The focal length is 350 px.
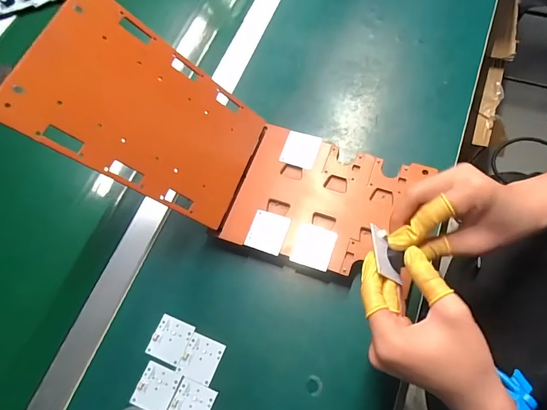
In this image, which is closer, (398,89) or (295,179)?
(295,179)

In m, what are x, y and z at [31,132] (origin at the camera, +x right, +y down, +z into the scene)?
(-0.207, -0.063, 0.329)

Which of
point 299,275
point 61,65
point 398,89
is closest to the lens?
point 61,65

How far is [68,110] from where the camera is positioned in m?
0.348

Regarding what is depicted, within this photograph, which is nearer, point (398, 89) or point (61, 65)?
point (61, 65)

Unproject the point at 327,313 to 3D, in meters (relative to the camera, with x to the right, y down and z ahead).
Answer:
(0.067, 0.132, 0.425)

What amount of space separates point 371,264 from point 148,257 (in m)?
0.331

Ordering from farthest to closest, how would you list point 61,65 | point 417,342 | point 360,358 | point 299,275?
point 299,275
point 360,358
point 61,65
point 417,342

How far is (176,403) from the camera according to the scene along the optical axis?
0.411 m

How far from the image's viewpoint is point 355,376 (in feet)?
1.291

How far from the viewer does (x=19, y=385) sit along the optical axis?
2.137 feet

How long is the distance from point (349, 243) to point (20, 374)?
611 millimetres

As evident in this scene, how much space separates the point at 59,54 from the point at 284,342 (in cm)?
37.5

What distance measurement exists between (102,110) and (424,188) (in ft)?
1.028

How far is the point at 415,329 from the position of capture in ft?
0.801

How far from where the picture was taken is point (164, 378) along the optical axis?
1.390ft

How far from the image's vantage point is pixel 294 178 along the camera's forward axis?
1.495 feet

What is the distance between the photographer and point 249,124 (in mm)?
462

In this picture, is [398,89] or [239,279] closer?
[239,279]

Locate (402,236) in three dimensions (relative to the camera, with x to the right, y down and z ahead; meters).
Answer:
(0.106, 0.026, 0.281)

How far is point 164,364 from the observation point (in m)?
0.429

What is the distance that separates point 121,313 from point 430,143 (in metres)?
0.471

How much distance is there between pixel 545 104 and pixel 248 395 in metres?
1.414
